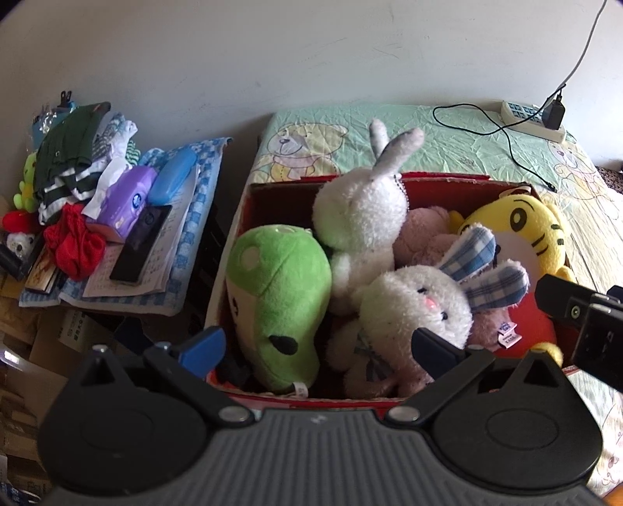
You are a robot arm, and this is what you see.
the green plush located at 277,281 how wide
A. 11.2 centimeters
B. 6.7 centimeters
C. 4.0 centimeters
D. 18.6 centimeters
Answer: B
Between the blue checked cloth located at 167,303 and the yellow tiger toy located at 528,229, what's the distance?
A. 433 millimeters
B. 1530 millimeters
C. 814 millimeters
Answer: A
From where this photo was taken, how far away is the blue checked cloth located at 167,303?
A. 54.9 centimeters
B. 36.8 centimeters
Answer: B
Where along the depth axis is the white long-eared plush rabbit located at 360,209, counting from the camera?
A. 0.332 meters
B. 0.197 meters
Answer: B
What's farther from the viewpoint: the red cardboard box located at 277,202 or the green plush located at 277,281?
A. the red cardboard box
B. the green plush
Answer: A
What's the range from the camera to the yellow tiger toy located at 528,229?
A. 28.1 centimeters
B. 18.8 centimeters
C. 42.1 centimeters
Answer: B
